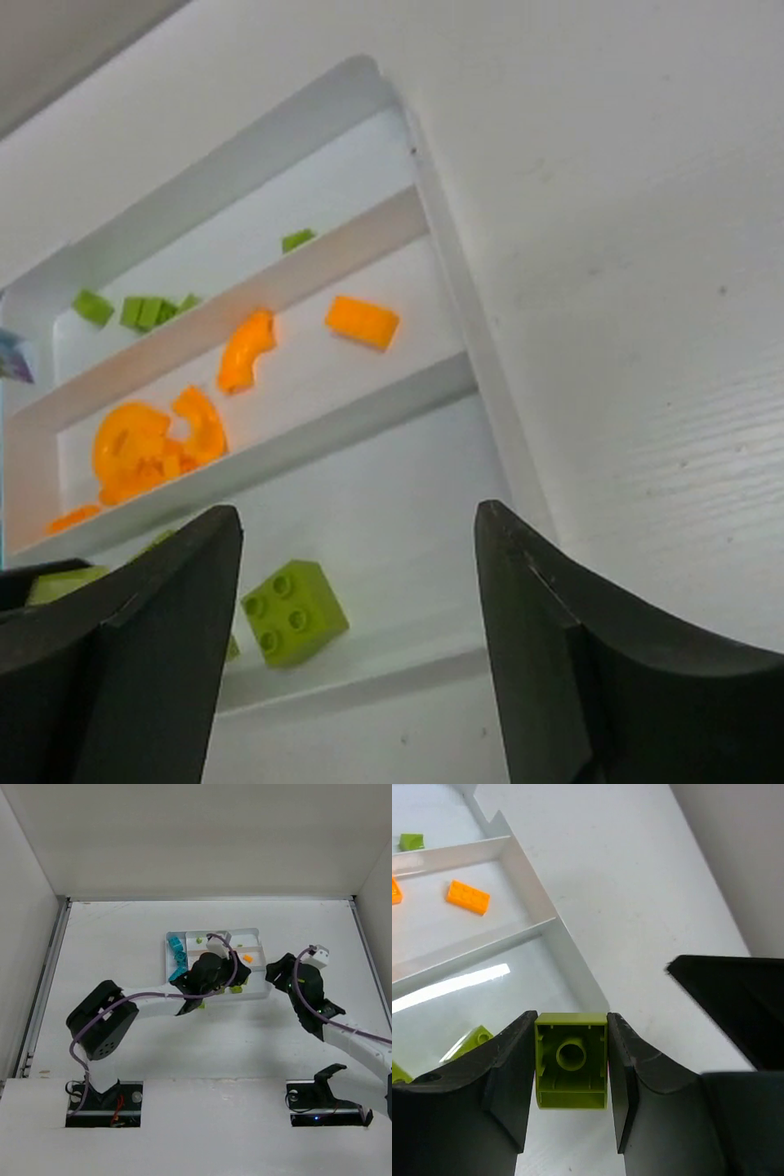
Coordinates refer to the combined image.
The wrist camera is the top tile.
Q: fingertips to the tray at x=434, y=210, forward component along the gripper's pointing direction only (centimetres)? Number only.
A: 17.4
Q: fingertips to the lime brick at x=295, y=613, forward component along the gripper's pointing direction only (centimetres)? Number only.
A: 4.0
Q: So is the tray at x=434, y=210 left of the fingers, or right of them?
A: right
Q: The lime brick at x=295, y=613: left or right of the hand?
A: left
